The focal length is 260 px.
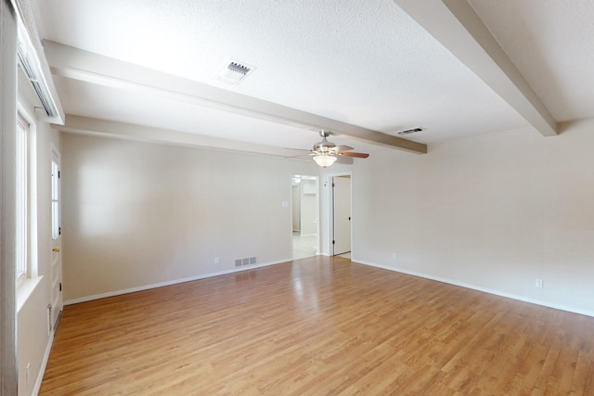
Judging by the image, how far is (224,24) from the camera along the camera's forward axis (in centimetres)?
154

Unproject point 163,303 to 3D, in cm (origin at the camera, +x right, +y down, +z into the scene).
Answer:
(-190, 151, 377)

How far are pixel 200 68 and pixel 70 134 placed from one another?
2947 millimetres

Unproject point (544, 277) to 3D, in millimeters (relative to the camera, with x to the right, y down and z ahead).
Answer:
(3439, 1110, 3684)

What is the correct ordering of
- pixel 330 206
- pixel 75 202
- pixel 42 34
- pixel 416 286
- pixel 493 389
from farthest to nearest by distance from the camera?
pixel 330 206 → pixel 416 286 → pixel 75 202 → pixel 493 389 → pixel 42 34

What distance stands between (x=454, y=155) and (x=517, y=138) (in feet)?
2.85

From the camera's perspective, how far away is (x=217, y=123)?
3572 millimetres

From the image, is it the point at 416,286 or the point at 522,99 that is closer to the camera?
the point at 522,99

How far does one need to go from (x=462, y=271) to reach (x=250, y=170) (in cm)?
435

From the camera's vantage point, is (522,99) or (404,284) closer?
(522,99)

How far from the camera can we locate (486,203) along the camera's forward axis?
421 centimetres

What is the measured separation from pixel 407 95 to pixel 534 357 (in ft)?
8.94

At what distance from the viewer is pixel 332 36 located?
1646 millimetres

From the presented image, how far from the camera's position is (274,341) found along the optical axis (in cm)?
275

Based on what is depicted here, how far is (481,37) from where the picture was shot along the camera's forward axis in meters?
1.52

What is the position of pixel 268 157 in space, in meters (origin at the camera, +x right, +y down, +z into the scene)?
(-0.62, -0.90, 5.81)

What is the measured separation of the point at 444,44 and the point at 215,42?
1.37 metres

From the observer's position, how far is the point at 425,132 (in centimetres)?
398

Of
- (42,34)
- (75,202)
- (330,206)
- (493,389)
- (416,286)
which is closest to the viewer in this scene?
(42,34)

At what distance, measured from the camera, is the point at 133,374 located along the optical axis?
2248mm

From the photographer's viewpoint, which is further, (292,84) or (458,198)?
(458,198)

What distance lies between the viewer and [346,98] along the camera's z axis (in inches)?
104

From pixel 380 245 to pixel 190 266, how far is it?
12.6 ft
